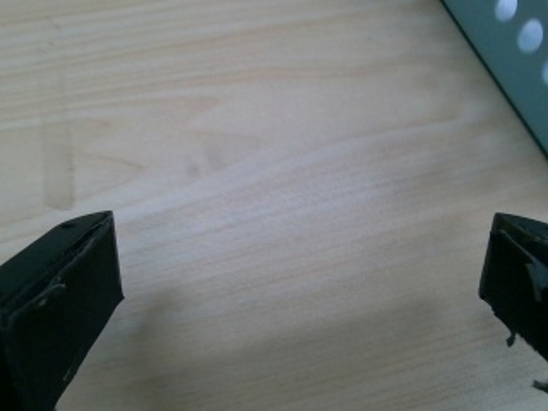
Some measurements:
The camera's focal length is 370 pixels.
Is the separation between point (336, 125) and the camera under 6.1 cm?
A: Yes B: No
B
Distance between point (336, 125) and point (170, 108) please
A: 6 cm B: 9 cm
A
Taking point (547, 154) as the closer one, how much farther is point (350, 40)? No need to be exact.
2 cm
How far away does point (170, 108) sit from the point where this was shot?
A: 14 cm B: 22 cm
A
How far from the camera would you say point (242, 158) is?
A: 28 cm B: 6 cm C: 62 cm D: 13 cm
D
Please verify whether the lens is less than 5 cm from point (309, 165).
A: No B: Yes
A
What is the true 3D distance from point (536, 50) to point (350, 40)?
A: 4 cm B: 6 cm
B
